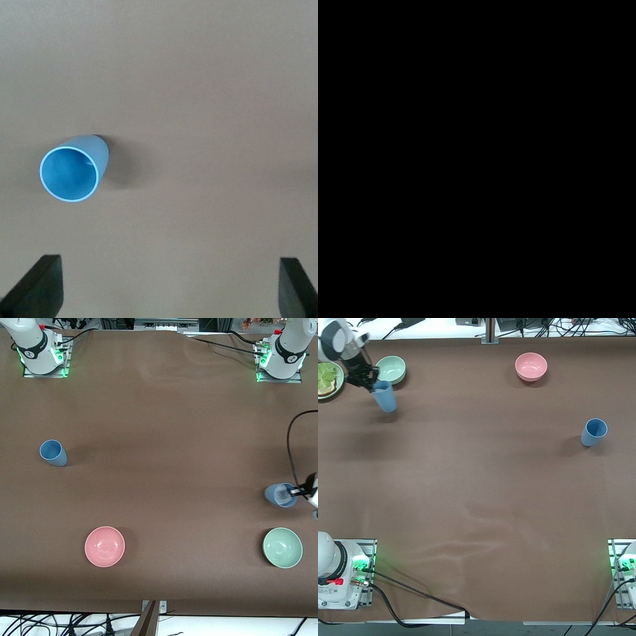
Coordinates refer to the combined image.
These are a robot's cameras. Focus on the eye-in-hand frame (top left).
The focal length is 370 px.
Please report the left/right offset of the blue cup located at (70, 172) from the gripper. I need it in inches.
left: 6.9in

What forward distance along the tool axis separates the fingertips from the blue cup located at (70, 172)? I need it in inches.
15.0in

